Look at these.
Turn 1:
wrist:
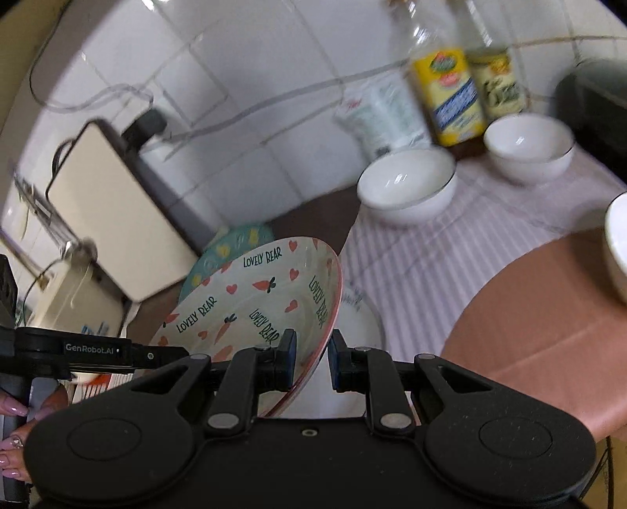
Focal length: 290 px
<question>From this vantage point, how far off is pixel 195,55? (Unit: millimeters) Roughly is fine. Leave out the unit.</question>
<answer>276</answer>
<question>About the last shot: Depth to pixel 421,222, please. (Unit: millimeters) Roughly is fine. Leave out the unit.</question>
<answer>291</answer>
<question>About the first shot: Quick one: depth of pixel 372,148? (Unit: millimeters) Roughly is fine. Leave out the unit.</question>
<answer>362</answer>
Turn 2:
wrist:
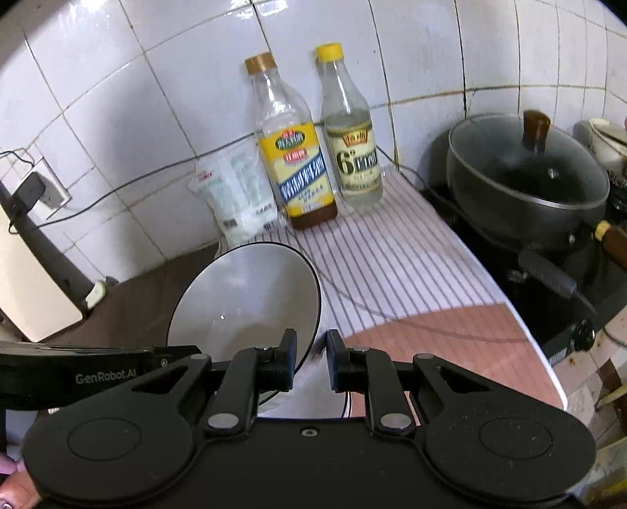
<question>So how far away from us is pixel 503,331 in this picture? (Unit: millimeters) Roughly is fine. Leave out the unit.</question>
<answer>225</answer>
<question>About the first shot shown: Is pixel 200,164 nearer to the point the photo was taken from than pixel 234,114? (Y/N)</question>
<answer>N</answer>
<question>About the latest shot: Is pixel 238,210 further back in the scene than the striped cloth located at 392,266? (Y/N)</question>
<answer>Y</answer>
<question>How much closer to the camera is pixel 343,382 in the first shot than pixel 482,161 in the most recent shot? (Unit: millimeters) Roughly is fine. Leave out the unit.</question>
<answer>226</answer>
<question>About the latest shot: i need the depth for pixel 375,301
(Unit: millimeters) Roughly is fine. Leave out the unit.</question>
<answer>288</answer>
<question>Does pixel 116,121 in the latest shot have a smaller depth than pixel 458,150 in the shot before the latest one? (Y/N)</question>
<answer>Y</answer>
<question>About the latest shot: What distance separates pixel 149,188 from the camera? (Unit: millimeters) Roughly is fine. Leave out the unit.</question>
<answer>344</answer>
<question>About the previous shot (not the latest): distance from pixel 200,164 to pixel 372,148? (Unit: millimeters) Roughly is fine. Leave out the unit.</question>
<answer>252</answer>
